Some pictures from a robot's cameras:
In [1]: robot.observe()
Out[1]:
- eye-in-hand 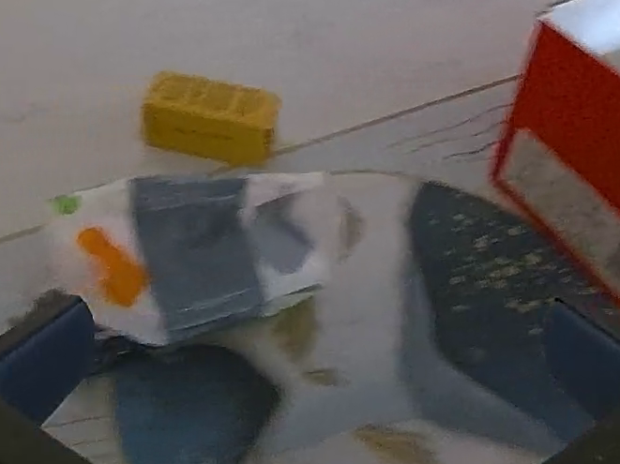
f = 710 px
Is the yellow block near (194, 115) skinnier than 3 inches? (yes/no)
yes
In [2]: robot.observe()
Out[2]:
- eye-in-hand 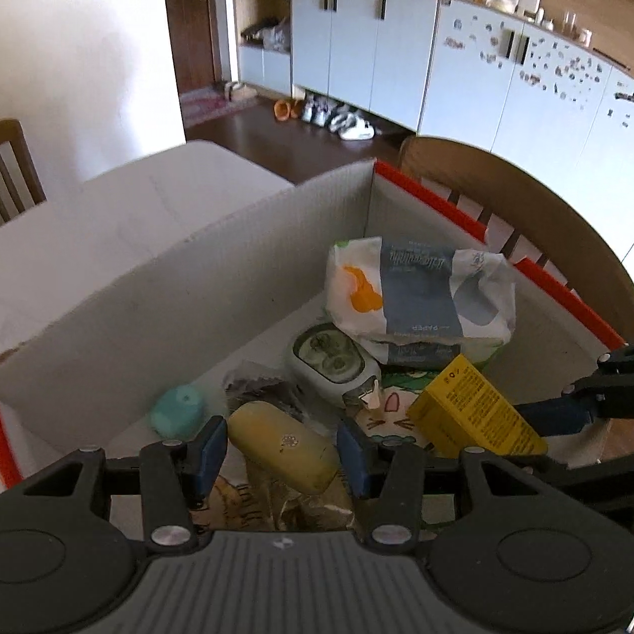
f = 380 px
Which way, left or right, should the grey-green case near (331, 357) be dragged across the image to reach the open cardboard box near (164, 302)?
left
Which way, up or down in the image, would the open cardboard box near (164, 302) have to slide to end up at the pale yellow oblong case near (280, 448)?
down
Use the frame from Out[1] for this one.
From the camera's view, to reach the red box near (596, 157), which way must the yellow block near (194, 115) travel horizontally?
right
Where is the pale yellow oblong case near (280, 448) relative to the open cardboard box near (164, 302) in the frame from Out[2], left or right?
right
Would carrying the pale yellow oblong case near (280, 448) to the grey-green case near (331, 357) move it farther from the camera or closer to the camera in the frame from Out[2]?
farther
